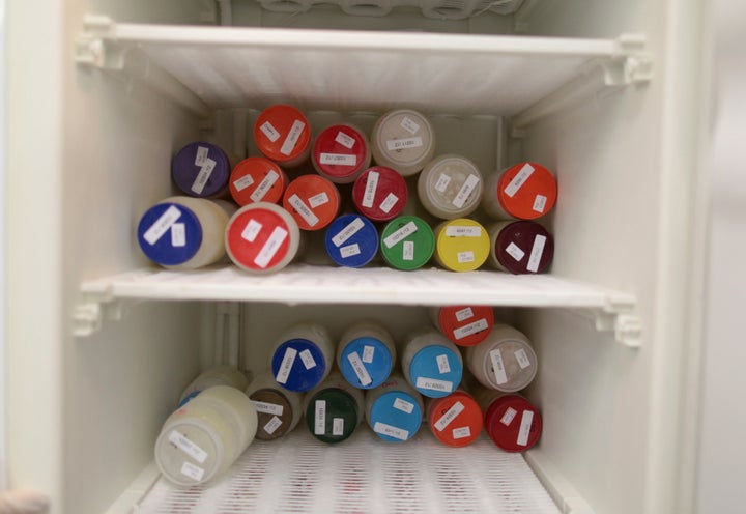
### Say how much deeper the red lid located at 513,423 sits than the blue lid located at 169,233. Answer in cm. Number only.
13.7

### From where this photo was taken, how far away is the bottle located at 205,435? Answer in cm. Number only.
71.2

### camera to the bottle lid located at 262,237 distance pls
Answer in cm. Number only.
69.4

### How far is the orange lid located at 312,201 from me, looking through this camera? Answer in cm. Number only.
78.1

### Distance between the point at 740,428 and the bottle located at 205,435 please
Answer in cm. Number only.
50.9

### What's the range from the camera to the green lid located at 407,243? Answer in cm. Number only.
79.0

